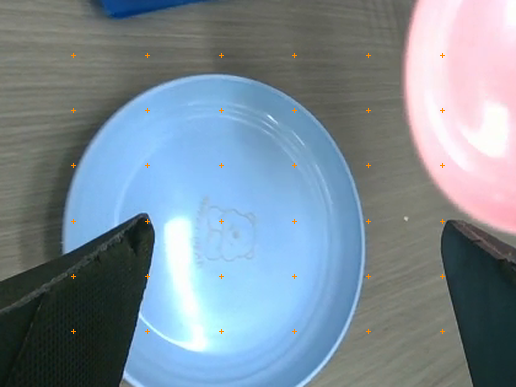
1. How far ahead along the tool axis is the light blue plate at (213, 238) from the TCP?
Roughly 72 millimeters ahead of the tips.
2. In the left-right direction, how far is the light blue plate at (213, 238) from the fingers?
56 millimeters to the left to line up with the light blue plate at (213, 238).
